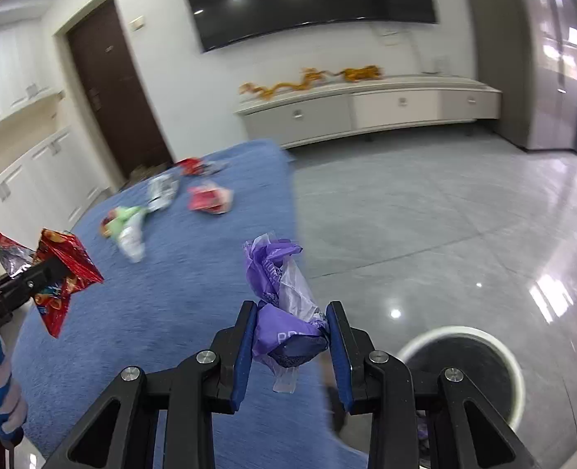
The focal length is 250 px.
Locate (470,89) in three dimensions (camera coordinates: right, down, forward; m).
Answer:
(1.193, -0.974, 1.152)

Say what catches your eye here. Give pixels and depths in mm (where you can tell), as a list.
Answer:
- round white-rimmed bin (465, 369)
- crumpled purple plastic wrapper (286, 317): 101 mm
- glossy tiled floor (451, 210): 896 mm

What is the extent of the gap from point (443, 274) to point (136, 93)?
8.544 ft

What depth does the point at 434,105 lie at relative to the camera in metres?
1.248

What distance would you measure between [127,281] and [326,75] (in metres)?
1.524

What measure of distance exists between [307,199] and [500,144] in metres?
1.475

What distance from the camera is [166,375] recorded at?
68mm

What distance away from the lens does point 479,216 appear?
82.7 centimetres

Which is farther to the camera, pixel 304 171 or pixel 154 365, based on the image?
pixel 304 171

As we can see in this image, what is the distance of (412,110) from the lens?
128.0cm

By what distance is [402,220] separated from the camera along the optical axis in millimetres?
921

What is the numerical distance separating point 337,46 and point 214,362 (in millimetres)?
1728

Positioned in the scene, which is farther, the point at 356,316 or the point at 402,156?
the point at 402,156

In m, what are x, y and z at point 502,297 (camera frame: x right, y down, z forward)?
(0.661, 0.187, 0.558)

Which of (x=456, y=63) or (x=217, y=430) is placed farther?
(x=456, y=63)

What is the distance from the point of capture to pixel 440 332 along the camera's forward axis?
0.330 metres

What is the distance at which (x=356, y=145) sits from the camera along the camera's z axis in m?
1.517

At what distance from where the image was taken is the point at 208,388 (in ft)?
0.214
